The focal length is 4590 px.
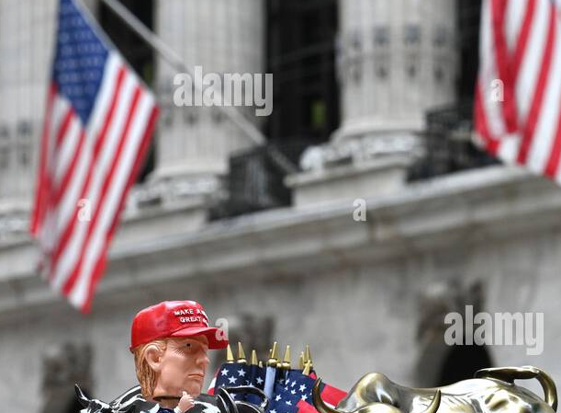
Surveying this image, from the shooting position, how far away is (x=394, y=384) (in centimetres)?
1391

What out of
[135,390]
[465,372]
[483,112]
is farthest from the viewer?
[465,372]

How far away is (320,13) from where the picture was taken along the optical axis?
7404cm

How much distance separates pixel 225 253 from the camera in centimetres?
6833

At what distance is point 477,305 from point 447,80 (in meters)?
6.36

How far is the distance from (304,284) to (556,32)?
16.5 m

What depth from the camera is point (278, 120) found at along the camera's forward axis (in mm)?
74305

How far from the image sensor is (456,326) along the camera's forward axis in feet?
202

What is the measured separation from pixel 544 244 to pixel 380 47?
25.6 feet

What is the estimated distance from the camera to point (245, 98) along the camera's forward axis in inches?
2861

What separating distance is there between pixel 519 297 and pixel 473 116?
4.81m

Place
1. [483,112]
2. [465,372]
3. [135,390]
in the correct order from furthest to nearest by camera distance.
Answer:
[465,372]
[483,112]
[135,390]

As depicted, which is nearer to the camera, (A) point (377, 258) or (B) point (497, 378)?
(B) point (497, 378)

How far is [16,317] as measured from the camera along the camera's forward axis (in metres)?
76.7

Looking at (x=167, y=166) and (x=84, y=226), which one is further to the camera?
(x=167, y=166)

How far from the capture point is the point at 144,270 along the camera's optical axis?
70.7m

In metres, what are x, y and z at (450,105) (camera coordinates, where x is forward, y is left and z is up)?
(64.83, -2.40, 1.43)

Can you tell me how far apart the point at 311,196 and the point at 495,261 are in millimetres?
5697

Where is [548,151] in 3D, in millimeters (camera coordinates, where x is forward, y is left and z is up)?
(50538, -2953, 607)

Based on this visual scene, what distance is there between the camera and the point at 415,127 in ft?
215

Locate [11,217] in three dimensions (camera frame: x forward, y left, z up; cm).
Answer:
(7759, 455, -19)

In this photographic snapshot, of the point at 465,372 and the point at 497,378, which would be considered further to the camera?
the point at 465,372

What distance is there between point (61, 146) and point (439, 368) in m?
7.11
